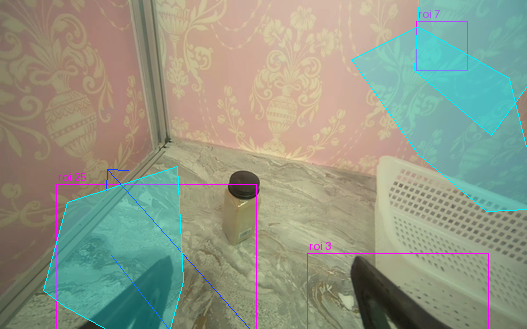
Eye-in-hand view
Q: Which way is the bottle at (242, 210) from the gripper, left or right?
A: Left
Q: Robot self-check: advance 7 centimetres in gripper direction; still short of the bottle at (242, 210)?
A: Yes
